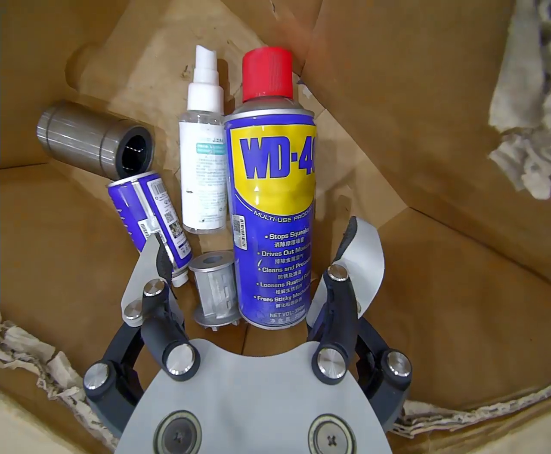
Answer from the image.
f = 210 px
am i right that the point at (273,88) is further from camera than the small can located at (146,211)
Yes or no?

no

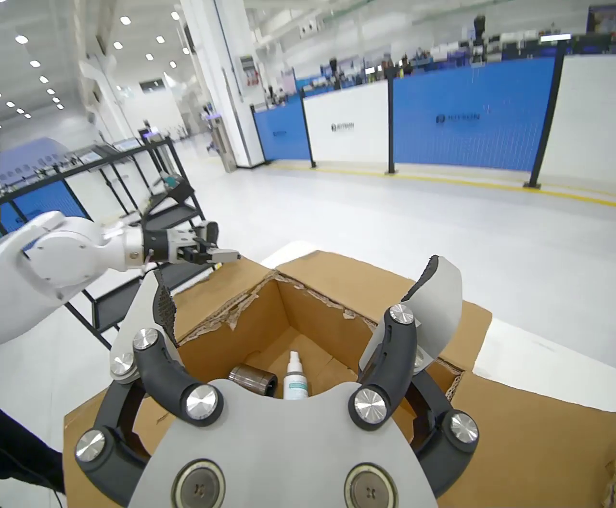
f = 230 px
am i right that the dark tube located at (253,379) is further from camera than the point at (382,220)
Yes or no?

no

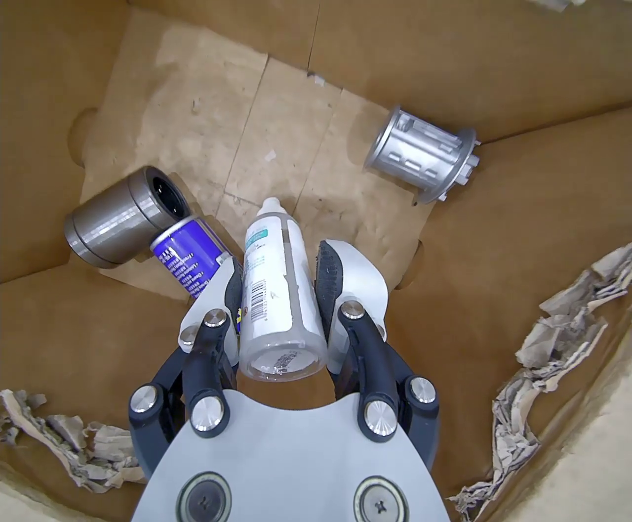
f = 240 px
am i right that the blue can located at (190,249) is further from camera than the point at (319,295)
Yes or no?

yes

